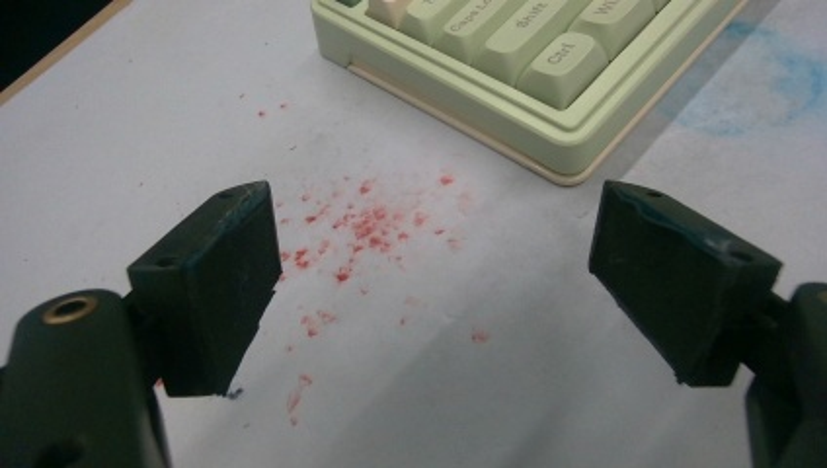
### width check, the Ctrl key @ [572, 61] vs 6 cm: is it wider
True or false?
false

